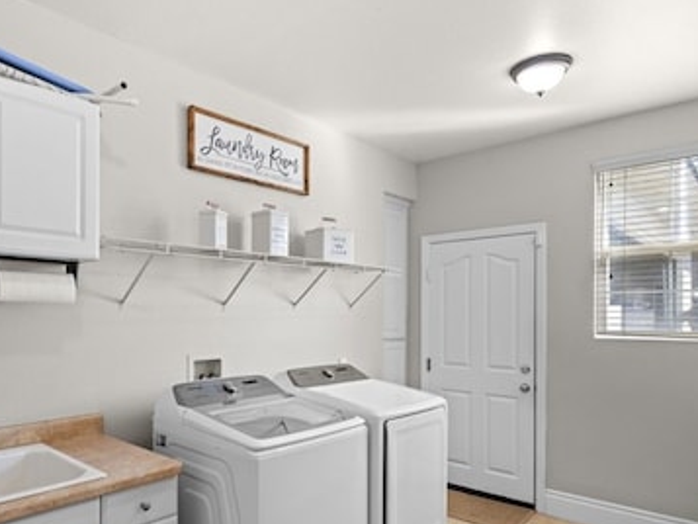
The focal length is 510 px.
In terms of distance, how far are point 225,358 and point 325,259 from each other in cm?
81

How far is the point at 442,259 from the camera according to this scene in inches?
164

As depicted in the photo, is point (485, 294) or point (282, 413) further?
point (485, 294)

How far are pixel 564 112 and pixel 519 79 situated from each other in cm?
78

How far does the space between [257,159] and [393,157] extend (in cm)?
152

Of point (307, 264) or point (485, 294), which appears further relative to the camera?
point (485, 294)

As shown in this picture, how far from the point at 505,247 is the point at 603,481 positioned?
5.31 ft

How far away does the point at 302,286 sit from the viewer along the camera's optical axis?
3113 millimetres

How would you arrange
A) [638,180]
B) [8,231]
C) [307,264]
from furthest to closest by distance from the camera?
[638,180] → [307,264] → [8,231]

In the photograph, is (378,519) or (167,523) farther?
(378,519)

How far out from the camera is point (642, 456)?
10.8 feet

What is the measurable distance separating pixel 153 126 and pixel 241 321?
1.07m

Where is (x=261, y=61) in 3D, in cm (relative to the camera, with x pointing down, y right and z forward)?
(-95, -45, 253)

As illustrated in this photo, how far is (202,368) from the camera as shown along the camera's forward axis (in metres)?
2.43

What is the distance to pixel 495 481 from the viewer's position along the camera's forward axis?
3.75 meters

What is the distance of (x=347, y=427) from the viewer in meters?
2.02

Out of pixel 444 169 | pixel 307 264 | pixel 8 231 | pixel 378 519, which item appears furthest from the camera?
pixel 444 169

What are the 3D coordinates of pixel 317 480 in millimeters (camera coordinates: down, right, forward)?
(818, -125, 1843)

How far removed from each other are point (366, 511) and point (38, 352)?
1493mm

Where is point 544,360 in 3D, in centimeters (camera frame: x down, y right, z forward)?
(68, 125, 365)

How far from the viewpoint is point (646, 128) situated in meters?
3.50

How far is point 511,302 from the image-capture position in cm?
382

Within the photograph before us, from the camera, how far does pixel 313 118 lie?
3.28 m
